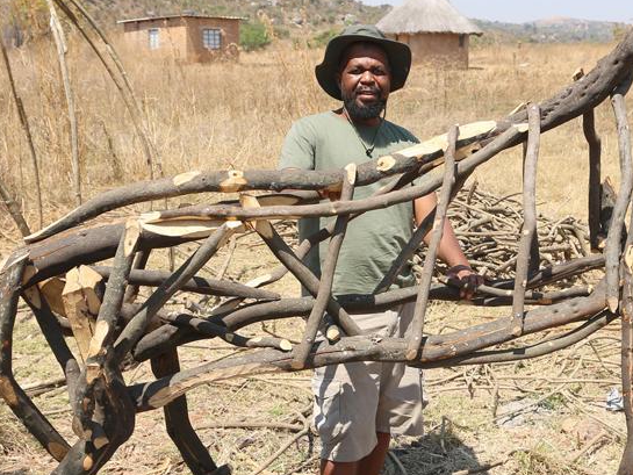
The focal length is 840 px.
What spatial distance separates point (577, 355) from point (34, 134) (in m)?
5.63

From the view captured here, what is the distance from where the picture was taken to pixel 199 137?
8.89m

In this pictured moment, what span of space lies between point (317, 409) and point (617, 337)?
2624 mm

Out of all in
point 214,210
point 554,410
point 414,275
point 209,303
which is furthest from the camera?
point 209,303

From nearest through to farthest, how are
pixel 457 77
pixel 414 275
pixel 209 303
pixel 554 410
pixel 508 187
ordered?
pixel 414 275
pixel 554 410
pixel 209 303
pixel 508 187
pixel 457 77

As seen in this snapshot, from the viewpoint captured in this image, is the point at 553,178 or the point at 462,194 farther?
the point at 553,178

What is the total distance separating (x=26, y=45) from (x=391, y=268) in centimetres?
607

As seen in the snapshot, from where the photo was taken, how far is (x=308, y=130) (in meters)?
2.54

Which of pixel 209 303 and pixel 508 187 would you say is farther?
pixel 508 187

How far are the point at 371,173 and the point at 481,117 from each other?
990 centimetres

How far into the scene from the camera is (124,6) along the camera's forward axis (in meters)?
41.7

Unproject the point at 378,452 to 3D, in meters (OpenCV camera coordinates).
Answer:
(0.20, 0.70, 2.70)

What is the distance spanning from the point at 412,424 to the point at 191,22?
20.9m

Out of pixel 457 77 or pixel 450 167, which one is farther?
pixel 457 77

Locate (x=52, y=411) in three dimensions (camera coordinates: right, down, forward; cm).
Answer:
(-121, 81, 400)

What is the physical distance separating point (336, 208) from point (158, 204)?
6.54m

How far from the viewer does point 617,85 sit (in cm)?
206

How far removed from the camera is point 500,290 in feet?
7.70

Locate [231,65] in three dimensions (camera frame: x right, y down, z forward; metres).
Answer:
(-1.24, -2.57, 13.00)

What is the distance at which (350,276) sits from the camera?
99.4 inches

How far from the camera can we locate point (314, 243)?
2.27m

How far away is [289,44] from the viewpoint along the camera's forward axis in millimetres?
10686

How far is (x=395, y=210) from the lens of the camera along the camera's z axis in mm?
2535
